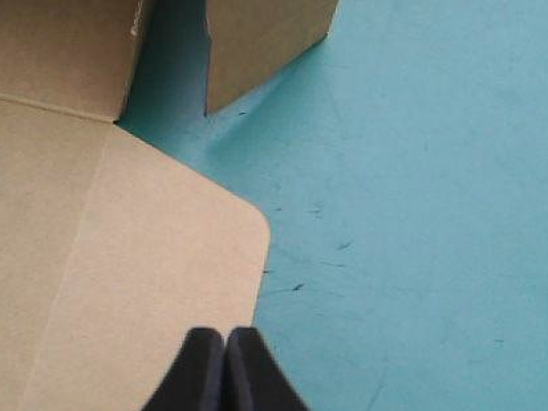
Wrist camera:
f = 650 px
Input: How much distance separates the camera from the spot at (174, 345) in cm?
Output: 31.8
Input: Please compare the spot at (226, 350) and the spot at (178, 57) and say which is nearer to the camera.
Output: spot at (226, 350)
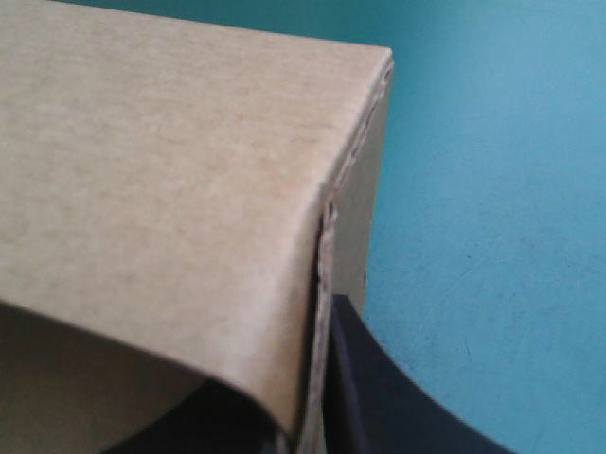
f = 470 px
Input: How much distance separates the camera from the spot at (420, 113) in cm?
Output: 32.4
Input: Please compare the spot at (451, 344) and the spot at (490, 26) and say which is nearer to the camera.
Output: spot at (451, 344)
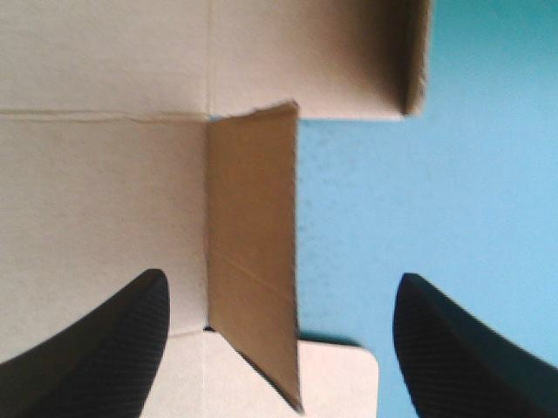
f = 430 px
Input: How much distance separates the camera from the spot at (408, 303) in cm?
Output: 11.0
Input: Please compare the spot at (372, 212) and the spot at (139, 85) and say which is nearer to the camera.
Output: spot at (139, 85)
